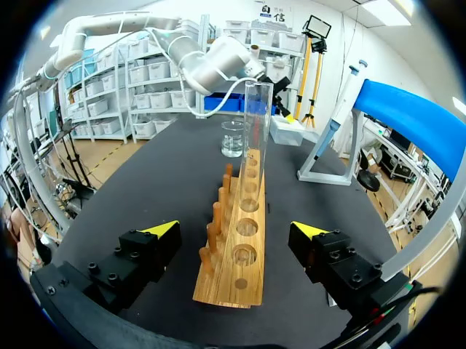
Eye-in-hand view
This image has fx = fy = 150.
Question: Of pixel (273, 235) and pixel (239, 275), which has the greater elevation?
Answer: pixel (239, 275)

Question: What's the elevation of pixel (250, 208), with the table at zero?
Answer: 9.0 cm

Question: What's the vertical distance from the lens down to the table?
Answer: 21.2 cm

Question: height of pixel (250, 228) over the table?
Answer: 7.9 cm

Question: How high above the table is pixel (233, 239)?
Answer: 8.6 cm

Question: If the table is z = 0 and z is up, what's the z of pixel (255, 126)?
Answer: 17.5 cm

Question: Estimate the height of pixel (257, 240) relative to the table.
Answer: 8.7 cm

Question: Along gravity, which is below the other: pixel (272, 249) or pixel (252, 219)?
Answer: pixel (272, 249)

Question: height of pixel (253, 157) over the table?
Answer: 14.8 cm

